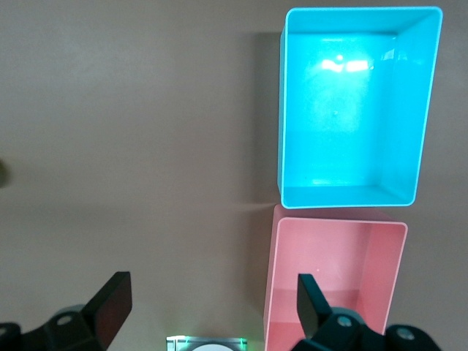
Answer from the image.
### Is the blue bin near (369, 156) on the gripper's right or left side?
right

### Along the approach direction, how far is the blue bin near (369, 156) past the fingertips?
356 millimeters

